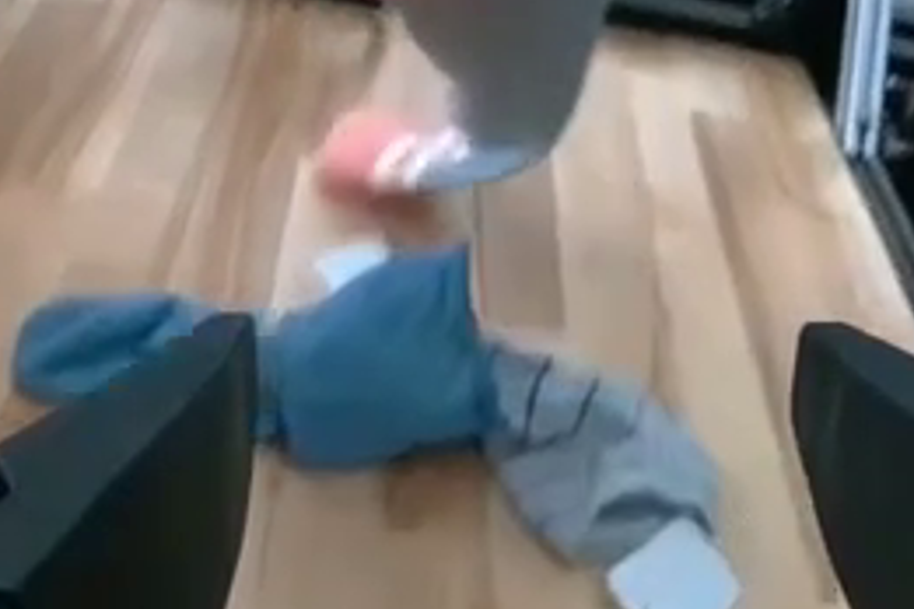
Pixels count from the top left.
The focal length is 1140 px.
Ignore everything else; how wide is the grey cloth located at [607, 474]? In cm, please. No need to be exact. Answer: approximately 9cm
